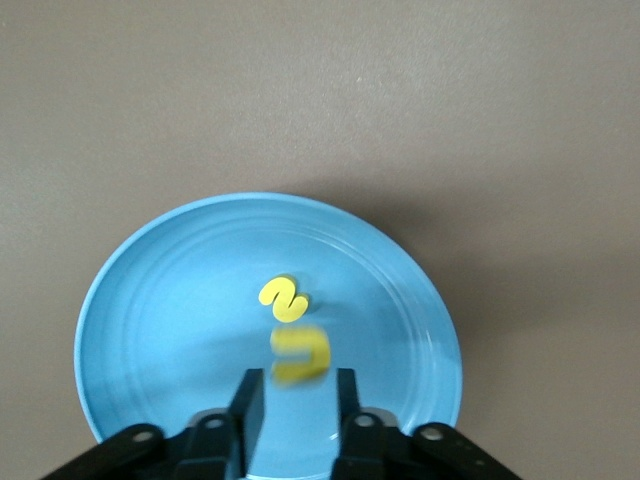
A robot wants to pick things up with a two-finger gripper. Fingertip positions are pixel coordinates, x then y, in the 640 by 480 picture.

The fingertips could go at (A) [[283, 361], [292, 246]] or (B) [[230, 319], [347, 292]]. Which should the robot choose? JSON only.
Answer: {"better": "B", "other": "slips"}

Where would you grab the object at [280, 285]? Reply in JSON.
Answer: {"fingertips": [[259, 328], [320, 269]]}

